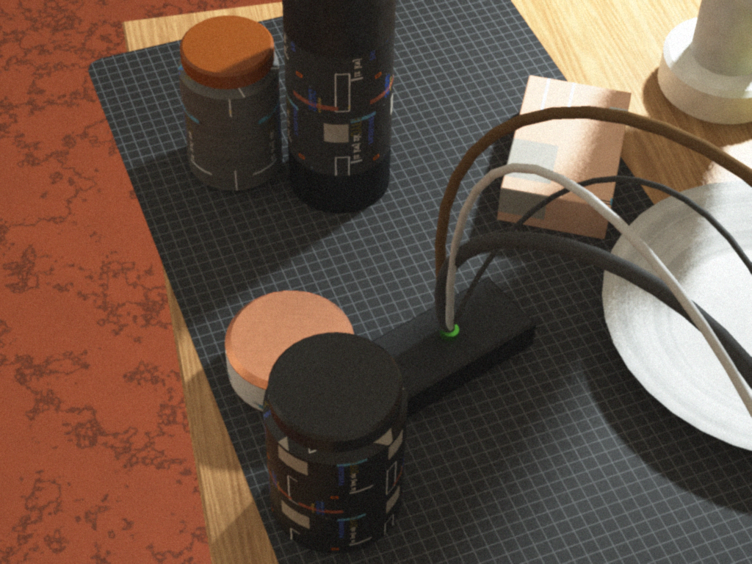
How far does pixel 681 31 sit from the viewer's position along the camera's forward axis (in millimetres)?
1149

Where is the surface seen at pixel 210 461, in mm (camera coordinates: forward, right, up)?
(919, -106, -115)

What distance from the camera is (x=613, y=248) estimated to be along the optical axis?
101.2cm

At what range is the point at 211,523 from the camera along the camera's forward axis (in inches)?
35.03

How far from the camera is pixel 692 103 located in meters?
1.122

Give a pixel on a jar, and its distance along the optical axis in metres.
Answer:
[335, 441], 0.784 metres

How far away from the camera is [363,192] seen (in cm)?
105.0

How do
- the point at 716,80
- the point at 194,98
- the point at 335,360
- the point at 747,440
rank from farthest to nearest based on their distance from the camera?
1. the point at 716,80
2. the point at 194,98
3. the point at 747,440
4. the point at 335,360

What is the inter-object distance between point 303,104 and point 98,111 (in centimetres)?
136.4

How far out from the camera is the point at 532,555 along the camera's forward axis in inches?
34.59

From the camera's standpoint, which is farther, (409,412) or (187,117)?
(187,117)

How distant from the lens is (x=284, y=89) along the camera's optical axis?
1.147 meters

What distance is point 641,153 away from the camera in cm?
110.7

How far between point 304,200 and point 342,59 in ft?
0.489

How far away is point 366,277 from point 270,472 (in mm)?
216

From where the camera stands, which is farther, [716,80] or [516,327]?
[716,80]

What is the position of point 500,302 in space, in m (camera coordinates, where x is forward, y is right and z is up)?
(0.975, 0.085, -0.014)

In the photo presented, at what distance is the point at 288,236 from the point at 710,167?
32.9 cm
